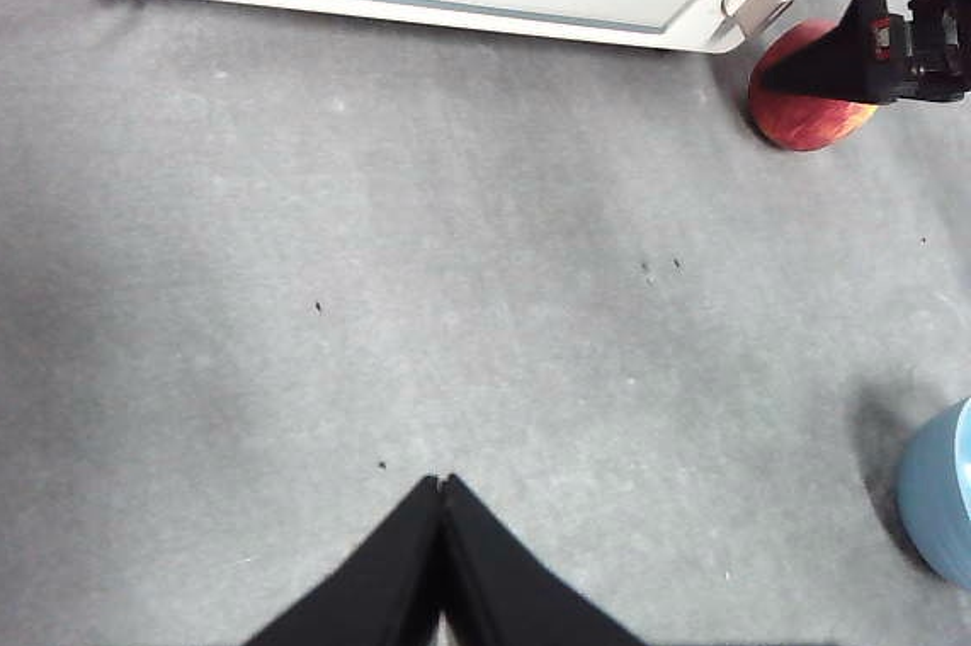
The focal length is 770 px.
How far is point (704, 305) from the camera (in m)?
0.430
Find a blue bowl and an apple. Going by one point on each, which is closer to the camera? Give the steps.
Blue bowl: at (934, 466), depth ~ 40.9 cm
Apple: at (794, 121), depth ~ 48.1 cm
Depths: 40.9 < 48.1
Closer to the camera: blue bowl
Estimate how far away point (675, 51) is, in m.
0.496
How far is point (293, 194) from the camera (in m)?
0.340
